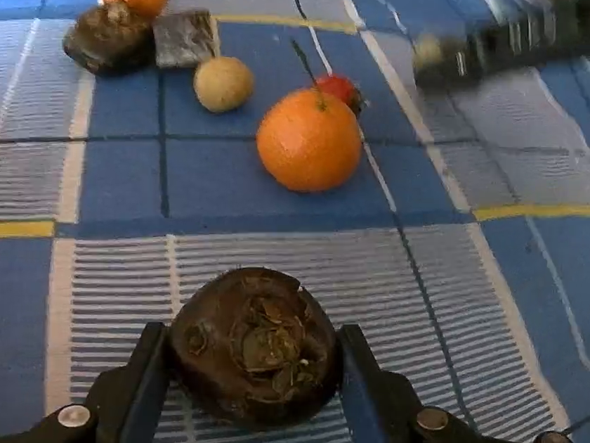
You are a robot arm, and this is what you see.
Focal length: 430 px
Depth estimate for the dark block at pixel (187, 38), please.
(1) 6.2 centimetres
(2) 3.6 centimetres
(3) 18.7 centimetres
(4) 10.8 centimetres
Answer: 3
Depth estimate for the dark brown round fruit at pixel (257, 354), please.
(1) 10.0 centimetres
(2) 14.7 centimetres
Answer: 1
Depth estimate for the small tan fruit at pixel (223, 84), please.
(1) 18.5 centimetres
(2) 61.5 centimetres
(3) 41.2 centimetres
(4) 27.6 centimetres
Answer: 1
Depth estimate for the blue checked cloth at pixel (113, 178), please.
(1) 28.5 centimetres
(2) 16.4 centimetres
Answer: 2
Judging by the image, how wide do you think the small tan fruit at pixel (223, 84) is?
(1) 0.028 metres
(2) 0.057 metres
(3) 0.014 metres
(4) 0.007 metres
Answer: 1
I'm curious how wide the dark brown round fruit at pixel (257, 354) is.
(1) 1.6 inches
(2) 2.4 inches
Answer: 1
